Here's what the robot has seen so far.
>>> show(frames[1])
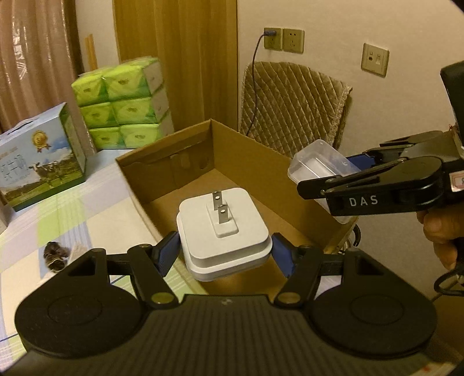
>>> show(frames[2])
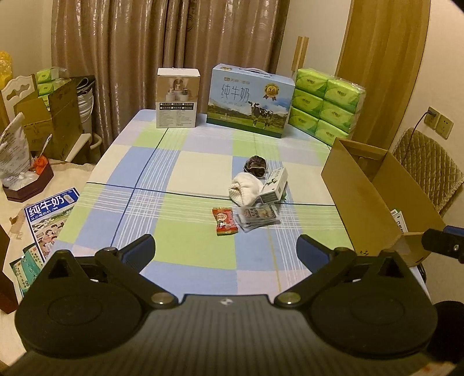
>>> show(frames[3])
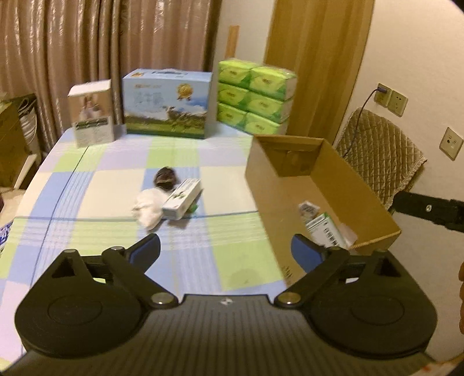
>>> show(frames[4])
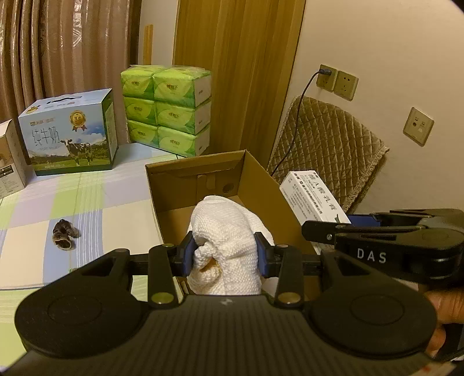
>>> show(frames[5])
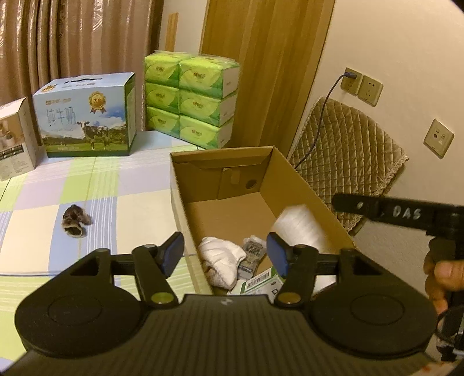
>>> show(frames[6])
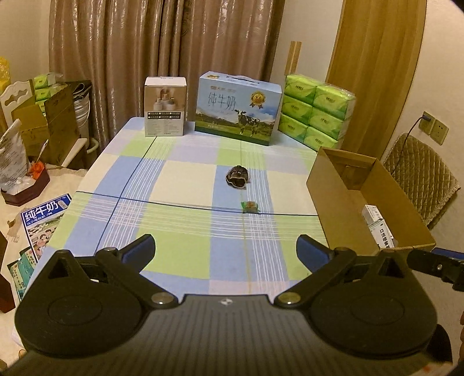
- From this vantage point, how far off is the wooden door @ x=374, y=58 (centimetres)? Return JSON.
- {"result_cm": 62.8}
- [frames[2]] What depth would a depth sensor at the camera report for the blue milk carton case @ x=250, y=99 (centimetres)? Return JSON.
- {"result_cm": 66.3}
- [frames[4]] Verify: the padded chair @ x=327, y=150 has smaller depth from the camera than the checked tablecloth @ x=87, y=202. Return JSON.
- {"result": false}
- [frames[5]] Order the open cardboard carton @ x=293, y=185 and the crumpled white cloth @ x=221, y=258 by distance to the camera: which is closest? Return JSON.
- {"result": "crumpled white cloth"}
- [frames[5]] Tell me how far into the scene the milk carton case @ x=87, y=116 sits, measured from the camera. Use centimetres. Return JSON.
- {"result_cm": 43.0}
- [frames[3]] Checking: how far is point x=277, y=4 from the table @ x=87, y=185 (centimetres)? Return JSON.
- {"result_cm": 82.0}
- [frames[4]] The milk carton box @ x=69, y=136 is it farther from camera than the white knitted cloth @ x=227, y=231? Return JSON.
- {"result": true}
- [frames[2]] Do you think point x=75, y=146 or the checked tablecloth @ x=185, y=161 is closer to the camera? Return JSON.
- {"result": "checked tablecloth @ x=185, y=161"}
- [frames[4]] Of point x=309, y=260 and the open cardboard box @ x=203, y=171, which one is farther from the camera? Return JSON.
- {"result": "open cardboard box @ x=203, y=171"}
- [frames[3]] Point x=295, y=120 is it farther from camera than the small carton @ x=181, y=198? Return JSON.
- {"result": true}
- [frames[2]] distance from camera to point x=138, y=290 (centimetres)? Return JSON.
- {"result_cm": 6.3}
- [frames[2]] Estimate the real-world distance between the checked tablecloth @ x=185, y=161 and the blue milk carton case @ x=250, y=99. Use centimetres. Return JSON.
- {"result_cm": 30.4}
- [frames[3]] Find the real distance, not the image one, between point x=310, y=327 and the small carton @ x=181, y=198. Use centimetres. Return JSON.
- {"result_cm": 38.7}
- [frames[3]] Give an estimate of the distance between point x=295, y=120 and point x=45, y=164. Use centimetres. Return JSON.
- {"result_cm": 96.1}
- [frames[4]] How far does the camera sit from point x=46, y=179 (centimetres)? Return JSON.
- {"result_cm": 46.6}
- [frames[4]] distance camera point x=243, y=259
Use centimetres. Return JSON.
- {"result_cm": 11.7}
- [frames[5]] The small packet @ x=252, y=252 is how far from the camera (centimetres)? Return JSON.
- {"result_cm": 35.4}
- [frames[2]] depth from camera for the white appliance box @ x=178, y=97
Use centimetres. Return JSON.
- {"result_cm": 61.4}
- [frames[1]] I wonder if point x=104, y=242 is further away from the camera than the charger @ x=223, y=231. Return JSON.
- {"result": true}
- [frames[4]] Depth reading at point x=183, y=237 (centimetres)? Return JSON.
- {"result_cm": 41.3}
